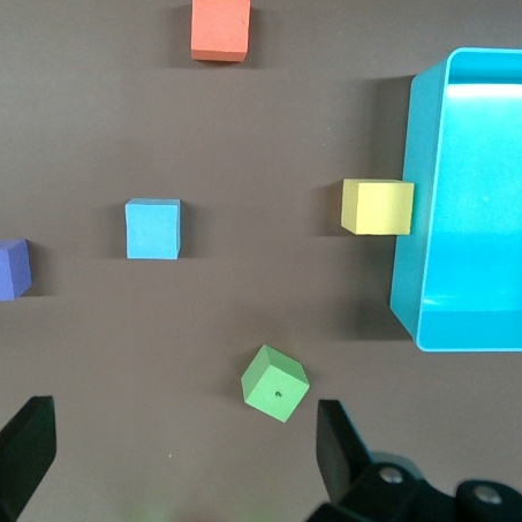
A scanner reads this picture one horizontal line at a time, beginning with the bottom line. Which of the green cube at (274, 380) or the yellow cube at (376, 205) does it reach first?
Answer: the green cube
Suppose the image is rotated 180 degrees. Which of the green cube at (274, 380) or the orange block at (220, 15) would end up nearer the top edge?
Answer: the green cube
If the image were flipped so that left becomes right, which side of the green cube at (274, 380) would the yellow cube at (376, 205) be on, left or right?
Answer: left
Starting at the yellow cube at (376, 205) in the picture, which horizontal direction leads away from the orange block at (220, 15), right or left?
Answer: right
